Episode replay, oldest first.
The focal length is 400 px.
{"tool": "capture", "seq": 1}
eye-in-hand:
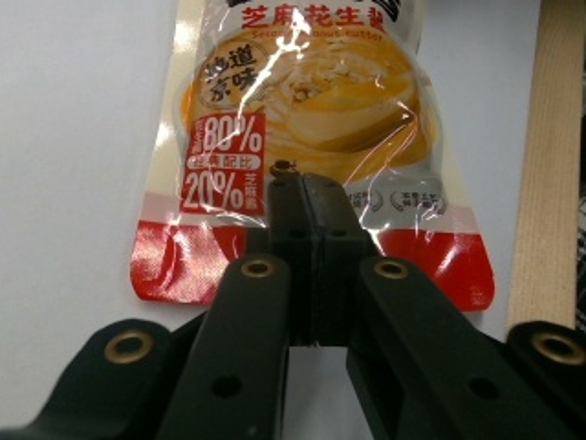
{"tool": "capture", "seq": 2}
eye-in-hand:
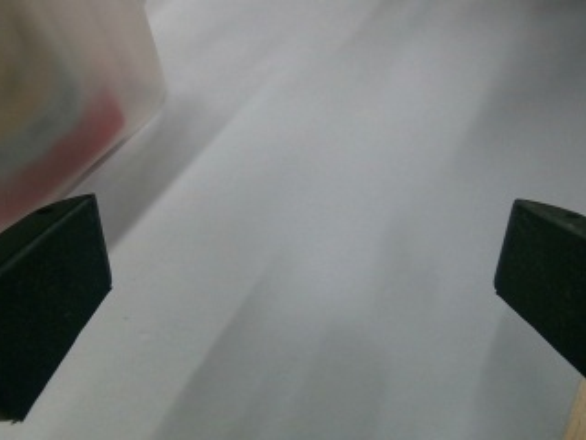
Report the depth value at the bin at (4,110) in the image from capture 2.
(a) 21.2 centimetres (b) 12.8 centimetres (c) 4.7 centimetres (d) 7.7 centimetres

b

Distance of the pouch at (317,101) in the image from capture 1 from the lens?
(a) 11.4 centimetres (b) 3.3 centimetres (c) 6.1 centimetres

a

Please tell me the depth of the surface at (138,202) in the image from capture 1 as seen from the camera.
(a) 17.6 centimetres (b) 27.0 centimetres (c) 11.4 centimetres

c

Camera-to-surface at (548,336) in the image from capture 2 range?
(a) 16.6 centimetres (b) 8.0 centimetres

b

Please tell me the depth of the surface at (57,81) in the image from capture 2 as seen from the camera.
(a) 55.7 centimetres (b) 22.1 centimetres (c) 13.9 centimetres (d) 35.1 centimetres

c

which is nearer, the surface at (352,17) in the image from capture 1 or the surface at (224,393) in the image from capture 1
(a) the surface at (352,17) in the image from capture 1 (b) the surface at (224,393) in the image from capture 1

b

